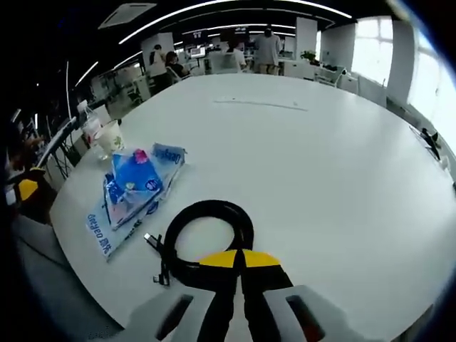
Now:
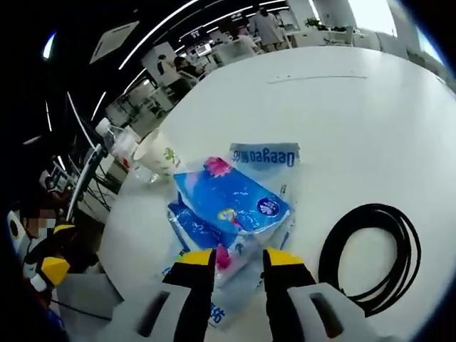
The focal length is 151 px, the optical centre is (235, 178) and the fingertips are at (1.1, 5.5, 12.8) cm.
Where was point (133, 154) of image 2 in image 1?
[95, 134]
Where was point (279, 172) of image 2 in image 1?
[169, 166]
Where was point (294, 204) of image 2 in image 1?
[166, 187]
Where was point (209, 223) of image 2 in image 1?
[121, 188]
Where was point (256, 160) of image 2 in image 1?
[161, 156]
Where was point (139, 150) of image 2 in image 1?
[100, 132]
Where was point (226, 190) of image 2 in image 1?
[137, 171]
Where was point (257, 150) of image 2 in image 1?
[163, 149]
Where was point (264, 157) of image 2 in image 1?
[165, 154]
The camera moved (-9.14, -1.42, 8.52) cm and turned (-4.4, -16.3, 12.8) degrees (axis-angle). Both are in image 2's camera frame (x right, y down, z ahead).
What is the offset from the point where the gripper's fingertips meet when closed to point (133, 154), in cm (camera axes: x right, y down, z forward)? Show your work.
In image 1: (95, 134)
Lens distortion: too large to triangulate
Depth by eye: about 24.1 cm
Right of the camera: about -19.8 cm
Down from the camera: about -4.7 cm
From the fingertips = (right, down, depth) - fingertips = (-19.8, -4.7, 24.1) - (1.1, 5.5, 12.8) = (-20.9, -10.2, 11.3) cm
Is that point where the fingertips would close? no
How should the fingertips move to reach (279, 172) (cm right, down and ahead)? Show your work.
In image 1: (169, 166)
Lens distortion: too large to triangulate
Depth by eye: about 16.0 cm
Right of the camera: about 4.8 cm
Down from the camera: about -0.7 cm
From the fingertips = (right, down, depth) - fingertips = (4.8, -0.7, 16.0) - (1.1, 5.5, 12.8) = (3.7, -6.2, 3.2) cm
Is that point where the fingertips would close? no
